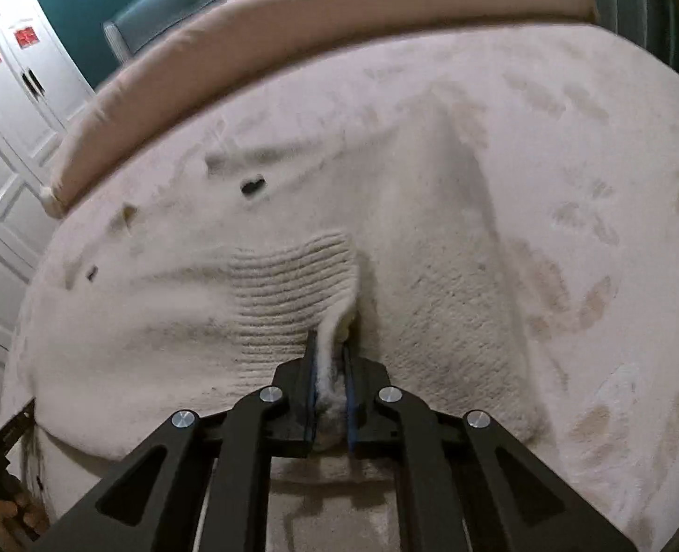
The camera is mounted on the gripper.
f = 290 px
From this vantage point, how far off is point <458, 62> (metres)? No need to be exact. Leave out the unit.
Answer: 0.25
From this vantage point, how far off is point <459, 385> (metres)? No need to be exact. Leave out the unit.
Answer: 0.09
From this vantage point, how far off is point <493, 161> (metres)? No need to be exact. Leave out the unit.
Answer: 0.15
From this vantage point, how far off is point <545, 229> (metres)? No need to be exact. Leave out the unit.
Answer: 0.12
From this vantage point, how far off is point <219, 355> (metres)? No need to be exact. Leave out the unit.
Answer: 0.12
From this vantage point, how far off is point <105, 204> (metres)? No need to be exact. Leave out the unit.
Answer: 0.37
